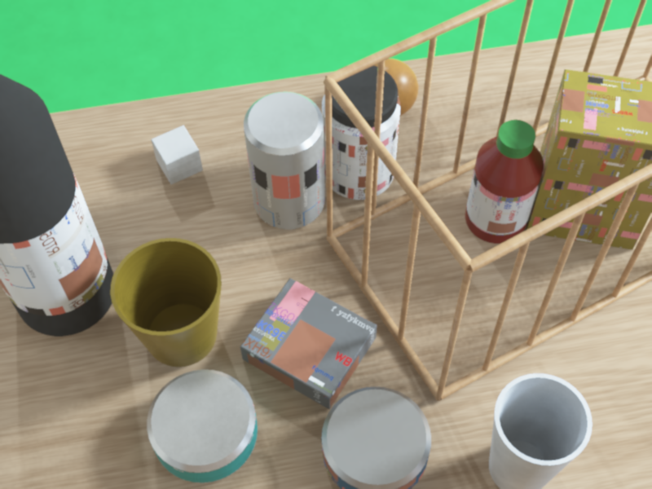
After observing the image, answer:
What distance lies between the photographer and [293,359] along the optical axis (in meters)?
0.80

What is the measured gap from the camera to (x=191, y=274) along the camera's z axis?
0.82 meters

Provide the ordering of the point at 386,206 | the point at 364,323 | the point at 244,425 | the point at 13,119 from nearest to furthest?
the point at 13,119
the point at 244,425
the point at 364,323
the point at 386,206

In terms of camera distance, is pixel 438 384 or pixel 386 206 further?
pixel 386 206

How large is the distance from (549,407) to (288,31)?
1627 mm

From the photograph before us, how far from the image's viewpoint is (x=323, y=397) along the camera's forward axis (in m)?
0.79

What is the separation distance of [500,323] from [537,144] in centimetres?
26.7

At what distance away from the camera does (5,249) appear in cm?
71.8

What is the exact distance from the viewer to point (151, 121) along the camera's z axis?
0.96 metres

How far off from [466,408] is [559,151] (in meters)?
0.22

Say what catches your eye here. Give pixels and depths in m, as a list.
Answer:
- cup [536, 431]: 0.767 m
- bottle [504, 183]: 0.810 m
- can [202, 425]: 0.764 m
- box [309, 342]: 0.809 m

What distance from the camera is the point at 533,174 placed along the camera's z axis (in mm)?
812

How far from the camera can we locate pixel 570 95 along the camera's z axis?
0.78 metres

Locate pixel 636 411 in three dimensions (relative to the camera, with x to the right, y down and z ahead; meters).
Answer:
(0.254, 0.137, 0.803)

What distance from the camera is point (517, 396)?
72.2 centimetres

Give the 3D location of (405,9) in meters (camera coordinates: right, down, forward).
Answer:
(0.182, -0.540, 2.253)

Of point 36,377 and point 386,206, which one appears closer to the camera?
point 36,377

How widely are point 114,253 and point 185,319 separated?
97mm
